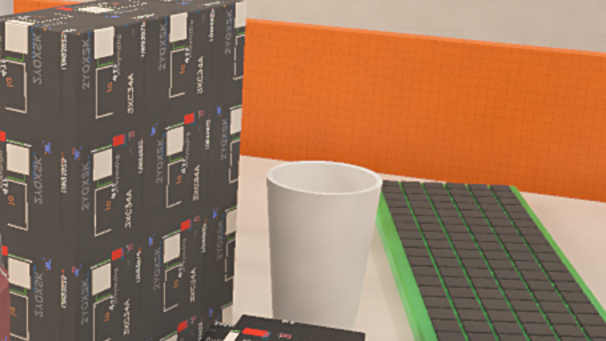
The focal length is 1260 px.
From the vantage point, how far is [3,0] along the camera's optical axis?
0.996 metres

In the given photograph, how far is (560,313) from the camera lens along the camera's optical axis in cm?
81.4

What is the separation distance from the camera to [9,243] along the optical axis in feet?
2.162

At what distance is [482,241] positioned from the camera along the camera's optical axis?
0.944 m

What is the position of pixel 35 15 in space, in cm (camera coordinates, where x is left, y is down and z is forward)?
(13.8, -8.0, 64.8)

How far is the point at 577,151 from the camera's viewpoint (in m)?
1.143

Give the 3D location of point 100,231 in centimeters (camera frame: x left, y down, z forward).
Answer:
(10.6, 3.2, 65.1)

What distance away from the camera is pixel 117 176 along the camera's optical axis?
2.151ft

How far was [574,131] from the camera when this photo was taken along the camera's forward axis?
1.139 m

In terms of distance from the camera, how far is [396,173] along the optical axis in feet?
3.914

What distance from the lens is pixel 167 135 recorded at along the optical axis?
0.688 meters
